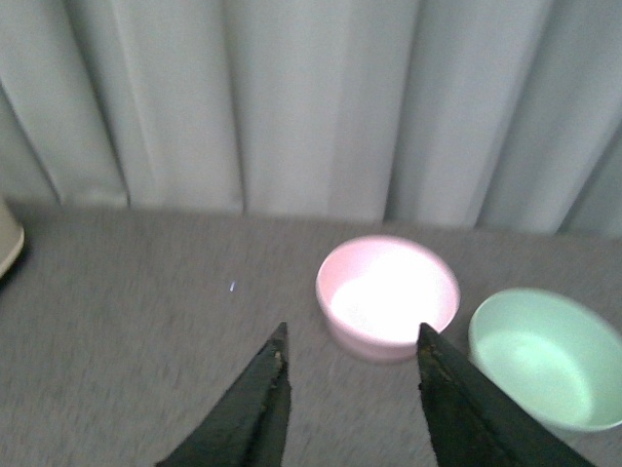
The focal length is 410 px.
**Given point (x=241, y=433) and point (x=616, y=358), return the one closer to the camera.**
Point (x=241, y=433).

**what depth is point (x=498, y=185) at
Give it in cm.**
48.9 cm.

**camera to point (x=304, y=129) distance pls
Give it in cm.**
42.0 cm.

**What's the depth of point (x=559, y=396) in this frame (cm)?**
31.4 cm.

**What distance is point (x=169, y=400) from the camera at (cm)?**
31.2 cm.

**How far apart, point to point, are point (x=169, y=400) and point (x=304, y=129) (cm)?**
27.9 cm.

